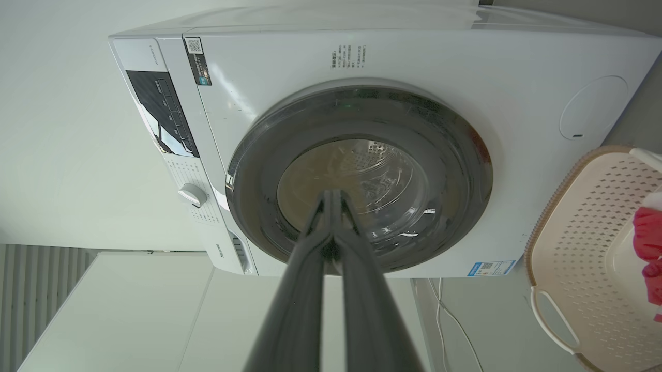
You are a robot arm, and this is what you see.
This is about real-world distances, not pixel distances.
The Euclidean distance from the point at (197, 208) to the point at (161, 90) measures 26 centimetres.
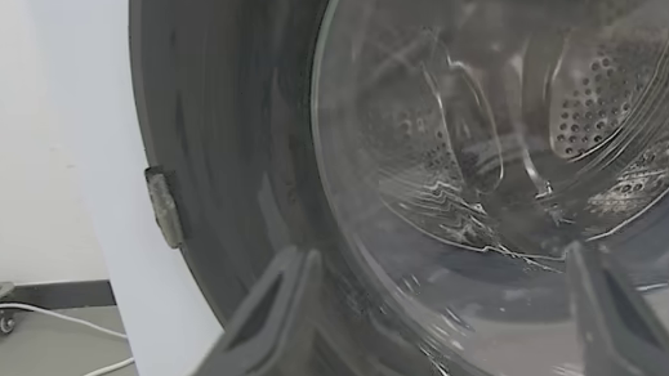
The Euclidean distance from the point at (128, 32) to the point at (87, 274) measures 89 centimetres.
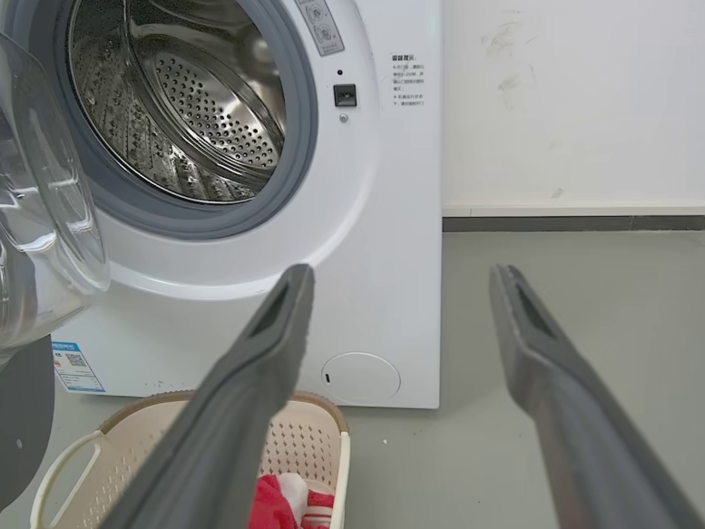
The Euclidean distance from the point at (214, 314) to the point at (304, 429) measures 19 centimetres.
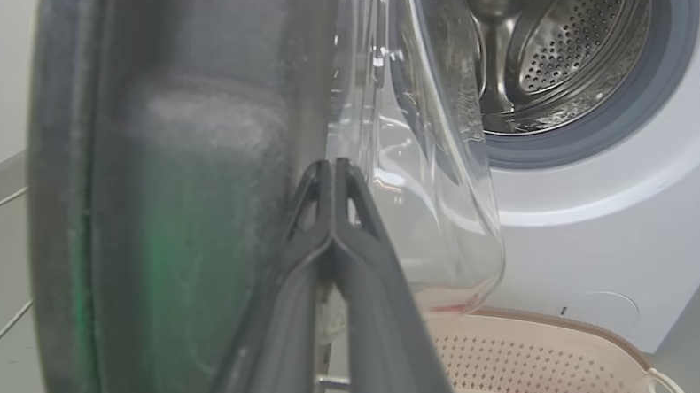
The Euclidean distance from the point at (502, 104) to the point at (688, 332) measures 56 centimetres.
